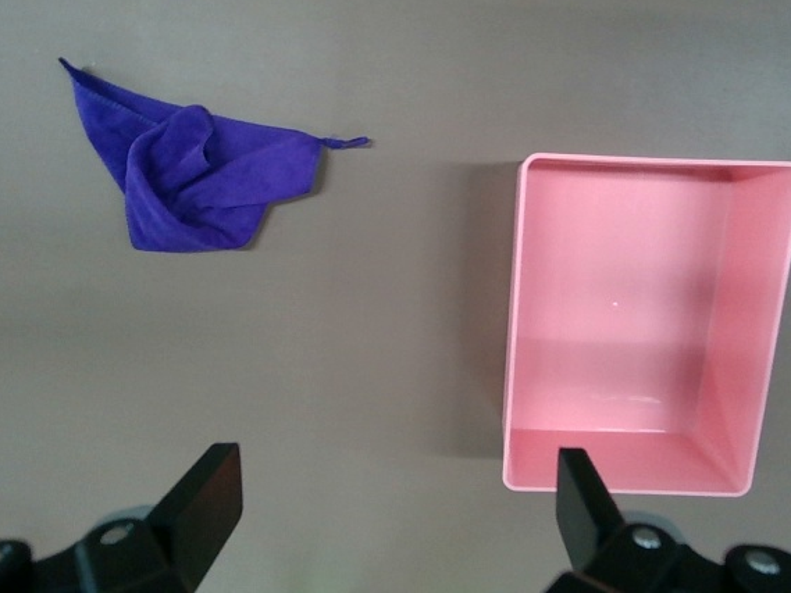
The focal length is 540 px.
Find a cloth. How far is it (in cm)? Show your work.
Location: (193, 177)
Endpoints: (175, 252), (211, 114)
Size in the image = sqrt((211 - 175)^2 + (252 - 114)^2) = 143 px
Real size ≈ 14.6 cm
Depth = focal length * real size / size in the image = 540 * 14.6 / 143 = 55.1 cm
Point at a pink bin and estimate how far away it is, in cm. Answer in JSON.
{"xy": [645, 322], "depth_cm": 58.3}
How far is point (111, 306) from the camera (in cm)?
59.0
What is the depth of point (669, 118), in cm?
53.9
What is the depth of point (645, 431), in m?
0.610
